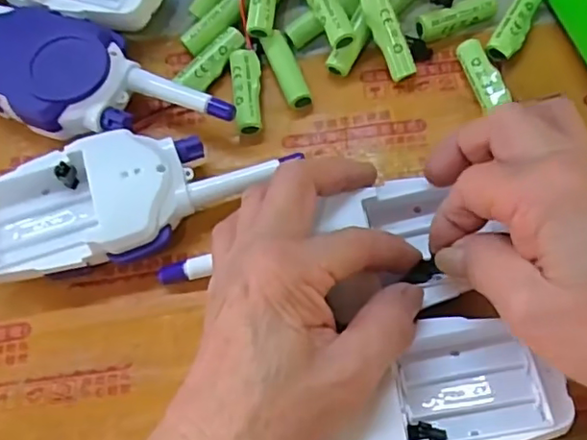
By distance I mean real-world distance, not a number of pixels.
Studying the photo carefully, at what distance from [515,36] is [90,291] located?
270mm

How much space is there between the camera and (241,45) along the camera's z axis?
0.345 metres

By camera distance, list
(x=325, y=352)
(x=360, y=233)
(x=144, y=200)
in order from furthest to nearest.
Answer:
1. (x=144, y=200)
2. (x=360, y=233)
3. (x=325, y=352)

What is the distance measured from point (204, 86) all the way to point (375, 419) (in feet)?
0.668

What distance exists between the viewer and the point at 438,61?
34.4 centimetres

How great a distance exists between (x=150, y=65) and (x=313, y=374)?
0.220 metres

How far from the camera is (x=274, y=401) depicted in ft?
0.693

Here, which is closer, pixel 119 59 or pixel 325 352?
pixel 325 352

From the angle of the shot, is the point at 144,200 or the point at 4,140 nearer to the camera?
the point at 144,200

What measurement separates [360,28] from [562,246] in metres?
0.191

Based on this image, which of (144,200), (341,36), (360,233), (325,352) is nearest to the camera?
(325,352)

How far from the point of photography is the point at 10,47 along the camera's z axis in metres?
0.327

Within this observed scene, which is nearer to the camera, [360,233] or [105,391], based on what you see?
[360,233]

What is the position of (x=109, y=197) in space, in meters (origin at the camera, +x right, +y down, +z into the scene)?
(-0.089, -0.011, 0.290)

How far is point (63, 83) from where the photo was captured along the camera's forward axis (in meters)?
0.314

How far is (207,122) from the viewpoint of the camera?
0.344 meters

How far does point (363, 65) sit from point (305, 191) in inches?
4.80

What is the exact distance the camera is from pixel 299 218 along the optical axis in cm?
25.5

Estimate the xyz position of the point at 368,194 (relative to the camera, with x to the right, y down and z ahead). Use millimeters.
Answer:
(36, -12, 282)

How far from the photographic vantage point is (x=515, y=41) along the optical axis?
0.331 meters

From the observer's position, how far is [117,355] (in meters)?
0.297

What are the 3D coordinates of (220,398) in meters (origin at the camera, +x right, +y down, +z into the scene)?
(-0.026, 0.064, 0.216)

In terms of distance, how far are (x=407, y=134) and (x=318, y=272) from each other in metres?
0.133
